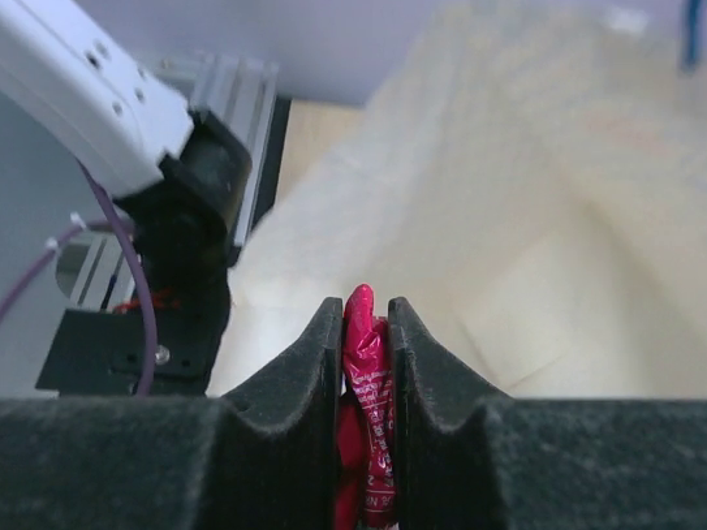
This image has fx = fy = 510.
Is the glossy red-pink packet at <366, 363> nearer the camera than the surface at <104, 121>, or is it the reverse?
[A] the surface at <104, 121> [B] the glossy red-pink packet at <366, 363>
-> B
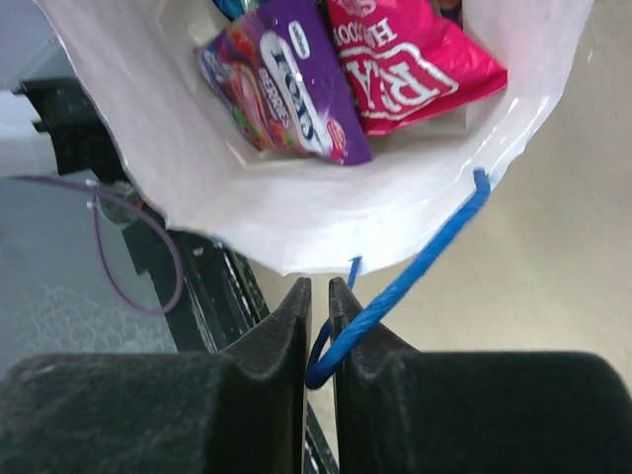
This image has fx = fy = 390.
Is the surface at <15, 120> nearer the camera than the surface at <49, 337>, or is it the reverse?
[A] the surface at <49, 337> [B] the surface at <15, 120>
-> B
